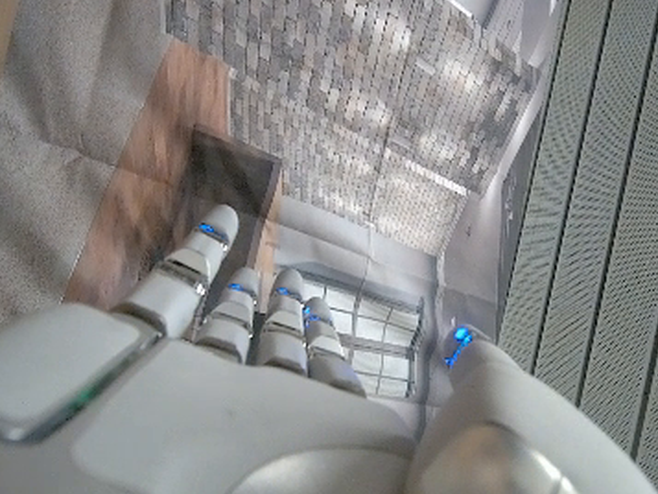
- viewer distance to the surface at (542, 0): 0.819 m
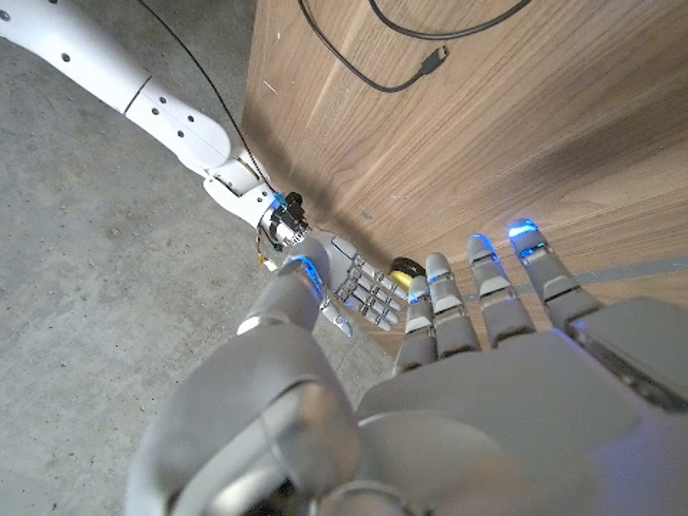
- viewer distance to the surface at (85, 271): 0.787 m
